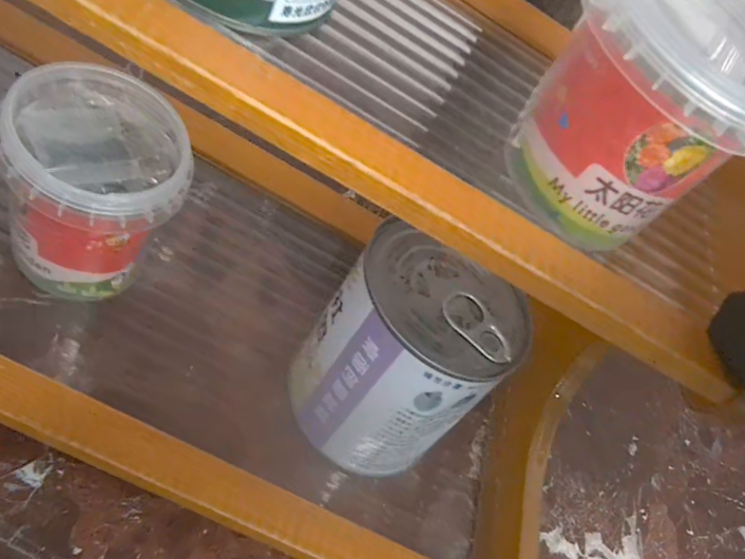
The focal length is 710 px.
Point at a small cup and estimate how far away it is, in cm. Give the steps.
Pixel: (81, 188)
Edge pixels: (14, 192), (192, 162)
Size in pixels = √((192 − 14)² + (192 − 162)²) = 181 px
True size ≈ 6.4 cm
Distance from the camera = focal length × true size / size in pixels = 710 × 6.4 / 181 = 25.1 cm
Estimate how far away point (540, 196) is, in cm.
22.7
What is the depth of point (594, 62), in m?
0.20
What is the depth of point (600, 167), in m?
0.21
